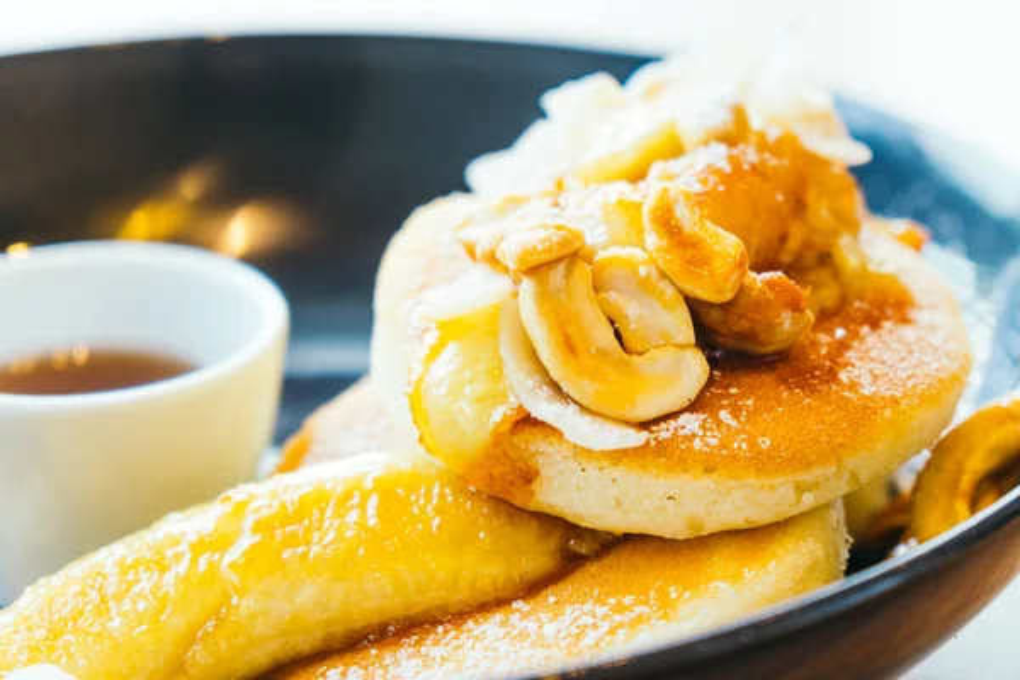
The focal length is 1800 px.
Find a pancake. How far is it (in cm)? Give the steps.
Location: (730, 420)
Edges: (383, 400), (954, 405)
Size in pixels = √((954 - 383)² + (405 - 400)²) = 571 px
Actual size ≈ 9.0 cm
Depth = focal length · actual size / size in pixels = 1800 · 9.0 / 571 = 28.4 cm
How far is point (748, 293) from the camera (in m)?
0.285
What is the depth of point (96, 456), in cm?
34.6
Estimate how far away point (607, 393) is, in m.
0.274
